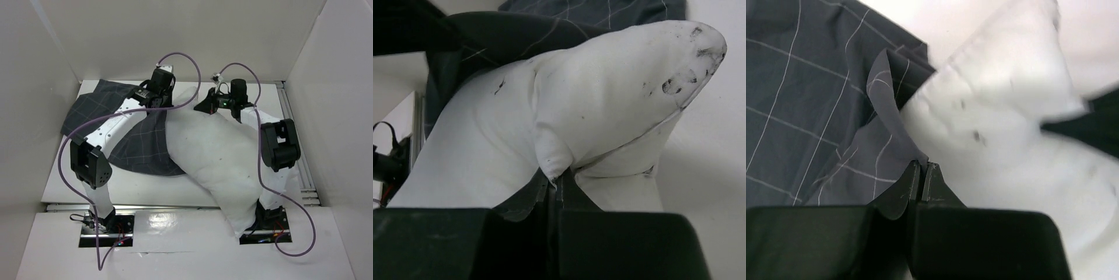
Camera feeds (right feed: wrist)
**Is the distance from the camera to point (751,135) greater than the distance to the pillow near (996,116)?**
Yep

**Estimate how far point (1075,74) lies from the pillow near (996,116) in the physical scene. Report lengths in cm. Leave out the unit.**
26.1

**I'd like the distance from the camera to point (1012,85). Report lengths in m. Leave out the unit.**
0.187

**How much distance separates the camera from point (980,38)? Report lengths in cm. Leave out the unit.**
19.8

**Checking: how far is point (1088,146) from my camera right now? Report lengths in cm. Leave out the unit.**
19.9

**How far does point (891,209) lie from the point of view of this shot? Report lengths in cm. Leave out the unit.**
7.4

